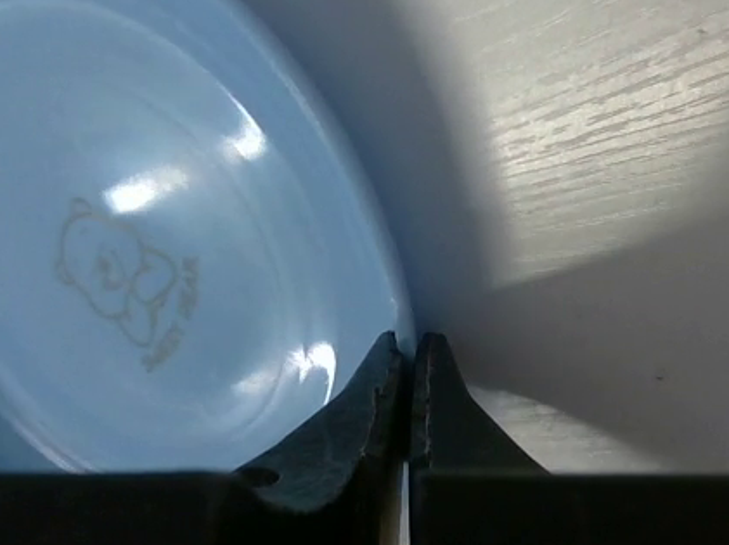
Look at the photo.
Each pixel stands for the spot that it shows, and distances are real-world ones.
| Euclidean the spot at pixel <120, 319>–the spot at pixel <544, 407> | 12.0cm |
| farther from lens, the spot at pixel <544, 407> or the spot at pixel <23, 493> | the spot at pixel <544, 407> |
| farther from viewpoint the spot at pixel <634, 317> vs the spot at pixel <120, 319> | the spot at pixel <120, 319> |
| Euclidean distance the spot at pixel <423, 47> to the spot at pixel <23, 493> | 10.1cm |
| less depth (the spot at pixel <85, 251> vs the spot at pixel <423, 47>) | the spot at pixel <423, 47> |
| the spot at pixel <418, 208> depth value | 13.2cm |
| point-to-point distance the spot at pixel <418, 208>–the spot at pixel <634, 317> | 4.6cm |
